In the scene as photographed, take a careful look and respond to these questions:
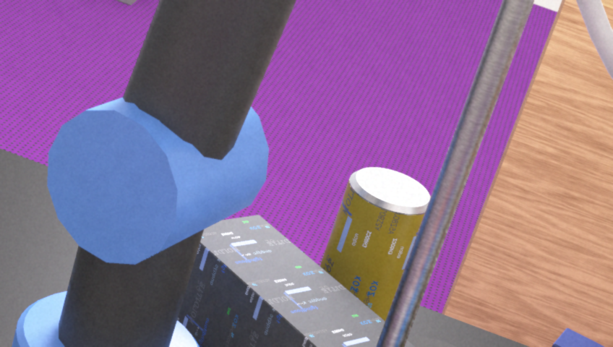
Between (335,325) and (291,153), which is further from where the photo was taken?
(291,153)

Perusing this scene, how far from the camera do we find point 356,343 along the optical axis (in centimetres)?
99.6

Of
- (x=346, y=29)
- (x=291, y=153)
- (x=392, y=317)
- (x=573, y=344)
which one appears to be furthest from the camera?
(x=346, y=29)

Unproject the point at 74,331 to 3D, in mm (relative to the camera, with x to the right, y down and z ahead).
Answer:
(-149, 102, 952)

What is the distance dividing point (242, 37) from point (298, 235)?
243.2 centimetres

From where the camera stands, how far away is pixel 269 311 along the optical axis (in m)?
1.009

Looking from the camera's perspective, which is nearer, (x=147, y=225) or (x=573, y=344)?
(x=147, y=225)

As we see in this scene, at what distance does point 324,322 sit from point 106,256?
0.179m

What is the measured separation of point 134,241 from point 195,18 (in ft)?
0.466

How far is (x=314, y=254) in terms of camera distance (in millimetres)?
3215

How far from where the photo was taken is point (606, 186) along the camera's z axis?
2.768 m

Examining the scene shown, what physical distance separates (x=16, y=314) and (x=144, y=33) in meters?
3.073

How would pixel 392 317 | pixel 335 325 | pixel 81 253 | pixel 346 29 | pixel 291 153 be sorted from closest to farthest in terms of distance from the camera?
1. pixel 392 317
2. pixel 81 253
3. pixel 335 325
4. pixel 291 153
5. pixel 346 29

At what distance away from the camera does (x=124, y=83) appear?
3.734 metres

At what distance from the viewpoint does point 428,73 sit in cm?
443.8

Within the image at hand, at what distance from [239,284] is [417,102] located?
10.510 ft

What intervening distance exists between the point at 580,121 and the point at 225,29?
6.452 ft

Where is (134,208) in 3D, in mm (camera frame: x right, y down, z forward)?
(-103, 21, 883)

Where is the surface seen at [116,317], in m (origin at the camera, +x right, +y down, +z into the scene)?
(-0.120, 0.091, 0.937)

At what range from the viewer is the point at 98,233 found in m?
0.901

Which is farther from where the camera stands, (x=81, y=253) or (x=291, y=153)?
(x=291, y=153)

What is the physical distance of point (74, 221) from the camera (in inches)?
35.74

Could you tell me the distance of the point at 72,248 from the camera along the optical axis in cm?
114.6
